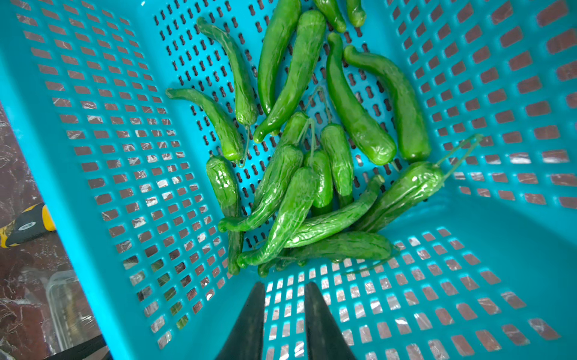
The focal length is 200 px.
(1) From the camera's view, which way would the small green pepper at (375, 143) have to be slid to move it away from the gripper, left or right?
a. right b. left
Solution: a. right
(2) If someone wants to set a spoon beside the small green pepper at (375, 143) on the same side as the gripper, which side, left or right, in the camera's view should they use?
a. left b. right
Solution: a. left
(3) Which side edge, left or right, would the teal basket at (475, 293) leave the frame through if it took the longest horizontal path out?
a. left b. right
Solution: a. left
